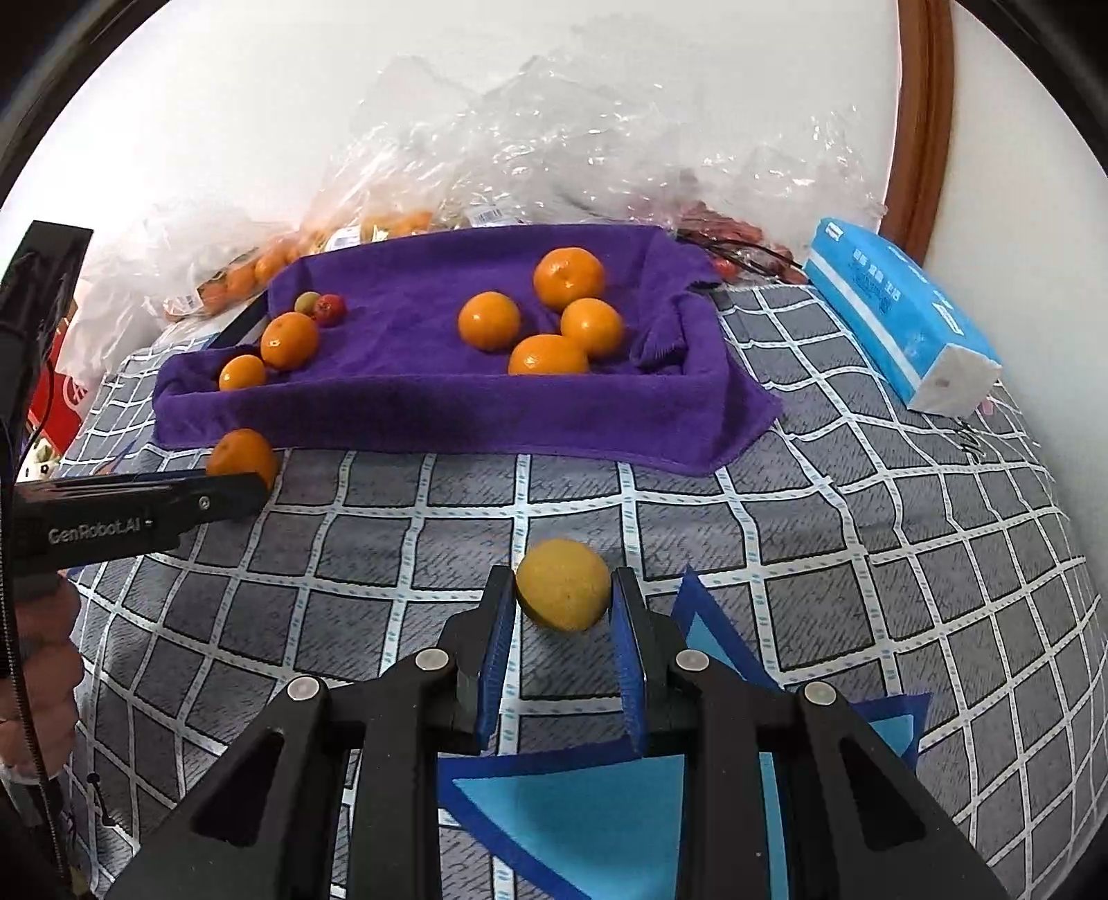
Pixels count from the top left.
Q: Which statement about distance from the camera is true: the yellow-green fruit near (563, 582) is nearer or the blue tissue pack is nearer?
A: the yellow-green fruit is nearer
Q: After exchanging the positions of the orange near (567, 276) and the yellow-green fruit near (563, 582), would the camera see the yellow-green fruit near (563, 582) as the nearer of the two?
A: no
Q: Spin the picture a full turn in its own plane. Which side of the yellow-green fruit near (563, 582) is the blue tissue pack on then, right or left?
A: right
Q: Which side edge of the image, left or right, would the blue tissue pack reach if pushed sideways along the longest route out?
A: left
